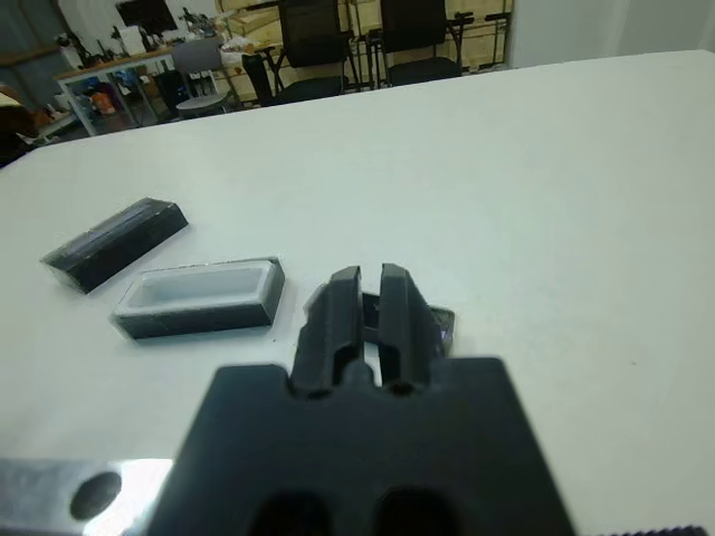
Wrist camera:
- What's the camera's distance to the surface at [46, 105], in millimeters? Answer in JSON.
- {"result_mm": 4001}
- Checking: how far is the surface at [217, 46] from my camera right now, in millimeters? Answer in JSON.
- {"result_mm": 2450}
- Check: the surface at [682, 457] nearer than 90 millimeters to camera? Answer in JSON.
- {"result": false}
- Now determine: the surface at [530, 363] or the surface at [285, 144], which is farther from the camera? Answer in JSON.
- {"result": "surface at [285, 144]"}
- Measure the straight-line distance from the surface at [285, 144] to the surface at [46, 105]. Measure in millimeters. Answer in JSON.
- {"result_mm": 5654}
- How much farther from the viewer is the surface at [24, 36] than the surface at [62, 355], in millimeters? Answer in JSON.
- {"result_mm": 3329}
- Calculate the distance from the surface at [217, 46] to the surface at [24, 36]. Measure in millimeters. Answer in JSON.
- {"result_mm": 3310}
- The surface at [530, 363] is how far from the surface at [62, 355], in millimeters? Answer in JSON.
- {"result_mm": 315}
